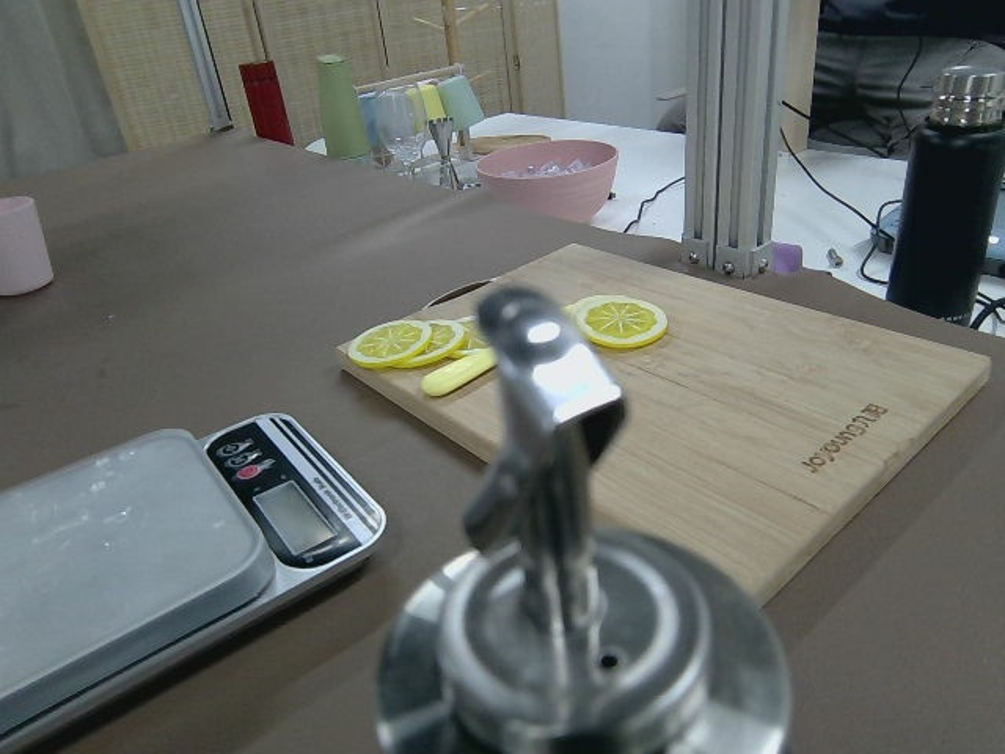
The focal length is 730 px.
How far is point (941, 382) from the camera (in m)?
0.39
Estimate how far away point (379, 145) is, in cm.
116.8
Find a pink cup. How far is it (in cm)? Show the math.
Pixel: (25, 267)
Edges: (26, 197), (26, 291)
Span in pixels = 291 − 197 = 94 px
Physical span ≈ 9.2 cm
Depth = focal length × physical span / span in pixels = 730 × 9.2 / 94 = 71.4 cm
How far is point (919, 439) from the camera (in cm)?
35.5
